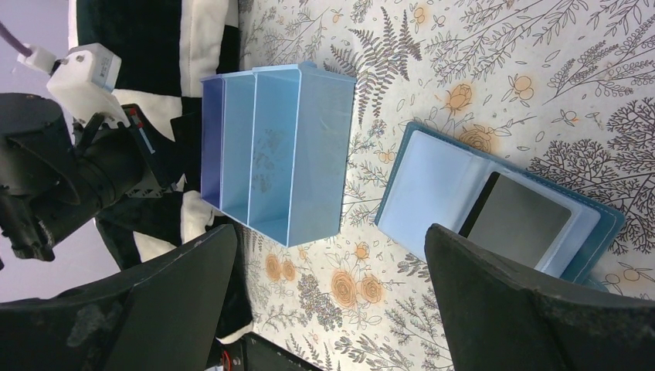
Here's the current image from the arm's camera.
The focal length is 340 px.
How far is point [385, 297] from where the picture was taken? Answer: 32.4 cm.
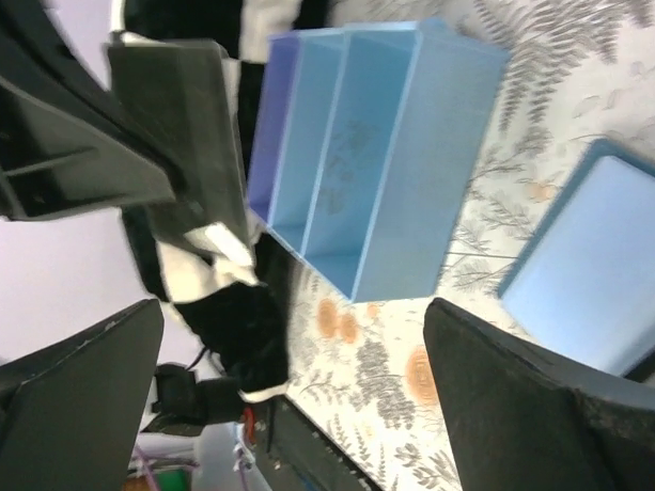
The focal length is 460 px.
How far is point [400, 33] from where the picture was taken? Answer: 26.3 cm.
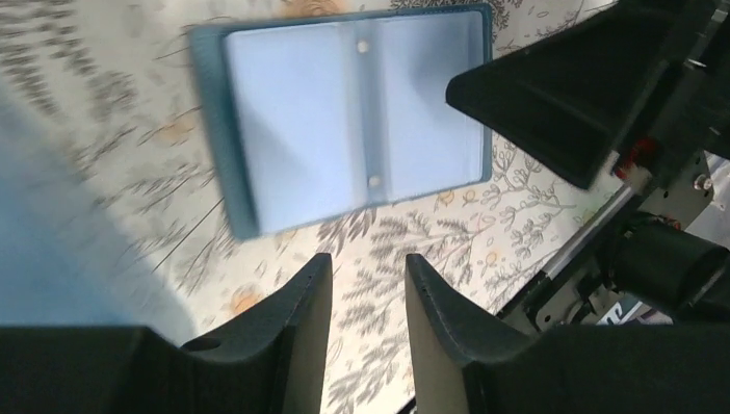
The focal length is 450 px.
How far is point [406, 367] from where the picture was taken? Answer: 31.5 cm.
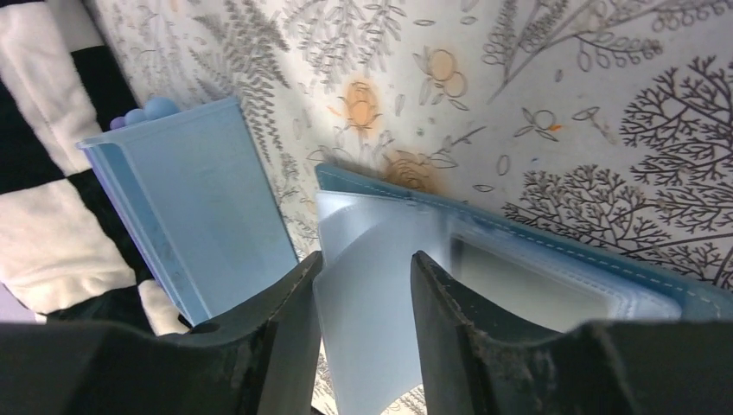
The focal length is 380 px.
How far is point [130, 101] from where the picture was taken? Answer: 41.1 cm.
